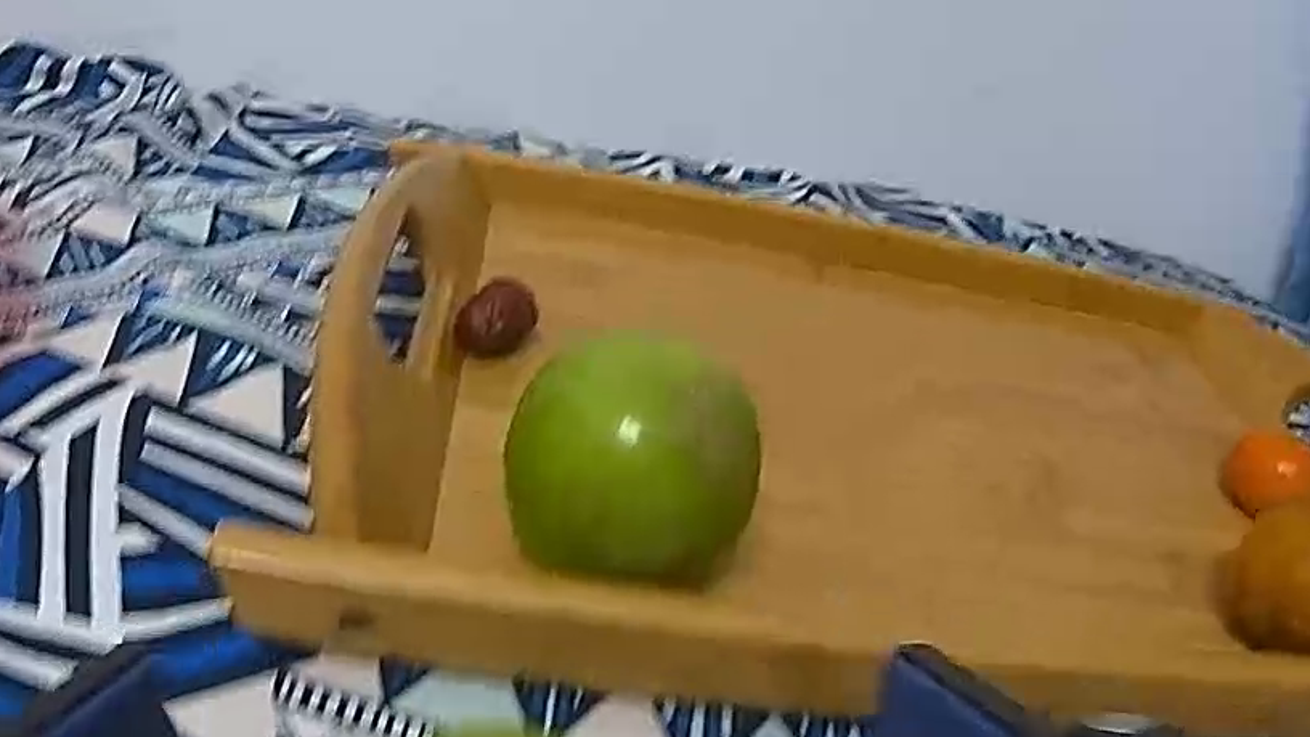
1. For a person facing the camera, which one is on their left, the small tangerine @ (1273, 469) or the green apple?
the small tangerine
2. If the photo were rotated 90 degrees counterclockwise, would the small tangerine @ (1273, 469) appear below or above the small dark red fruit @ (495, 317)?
above
